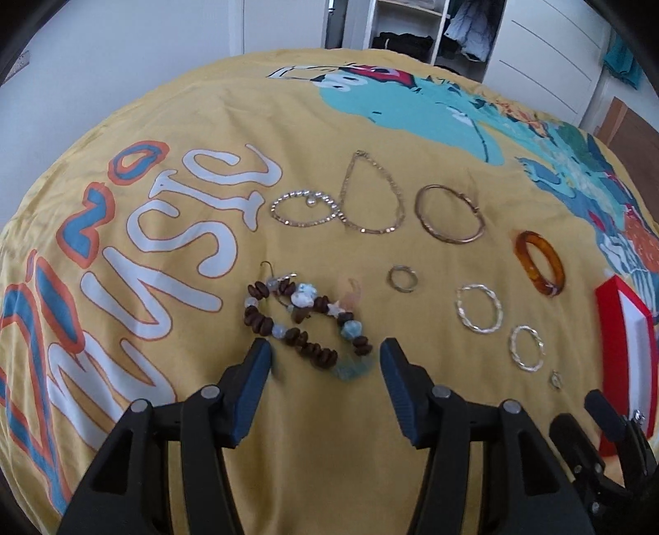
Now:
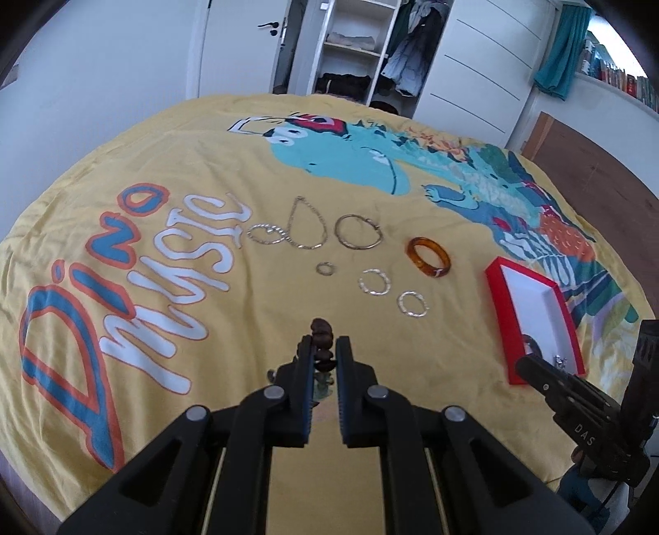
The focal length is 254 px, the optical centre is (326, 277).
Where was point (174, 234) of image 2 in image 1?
[154, 210]
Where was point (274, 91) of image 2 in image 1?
[325, 48]
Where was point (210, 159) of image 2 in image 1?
[234, 105]
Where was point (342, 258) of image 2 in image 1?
[429, 259]
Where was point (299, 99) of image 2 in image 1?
[354, 53]
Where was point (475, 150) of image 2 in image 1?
[553, 126]
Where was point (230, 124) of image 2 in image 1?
[270, 72]
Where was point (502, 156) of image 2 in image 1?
[581, 138]
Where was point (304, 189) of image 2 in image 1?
[366, 142]
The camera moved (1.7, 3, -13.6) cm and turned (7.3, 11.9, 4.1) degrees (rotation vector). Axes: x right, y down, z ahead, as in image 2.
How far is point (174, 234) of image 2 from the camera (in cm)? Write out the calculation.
Same point in image 1: (154, 210)
Lens distortion: too large to triangulate
Estimated depth ≈ 27.6 cm
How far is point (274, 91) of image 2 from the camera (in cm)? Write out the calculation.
Same point in image 1: (325, 48)
Lens distortion: too large to triangulate
Estimated depth ≈ 143.3 cm
